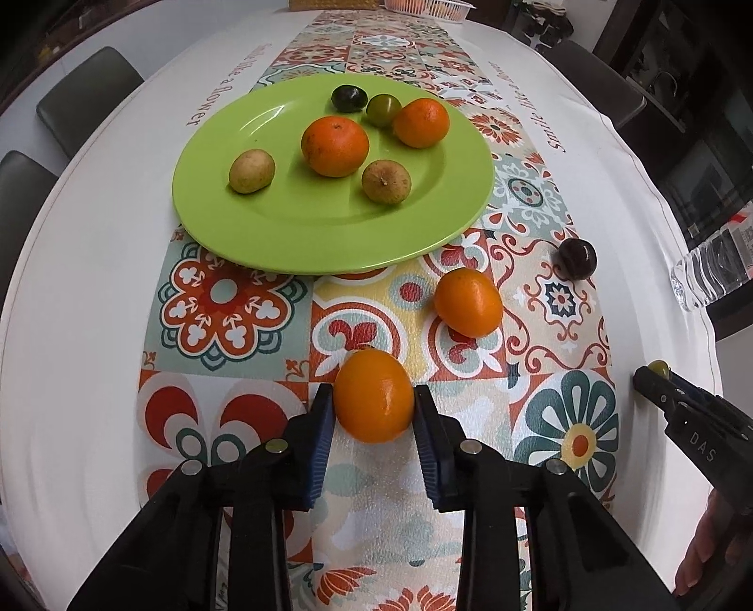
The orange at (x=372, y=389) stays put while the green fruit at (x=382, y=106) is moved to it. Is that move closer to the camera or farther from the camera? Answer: closer
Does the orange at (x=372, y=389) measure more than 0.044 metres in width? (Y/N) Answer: N
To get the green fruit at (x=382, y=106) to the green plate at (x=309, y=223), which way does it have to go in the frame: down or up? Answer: down
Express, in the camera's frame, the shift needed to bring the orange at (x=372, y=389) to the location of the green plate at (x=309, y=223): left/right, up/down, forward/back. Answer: left: 0.034 metres; up: 0.078 metres; forward: 0.042 metres
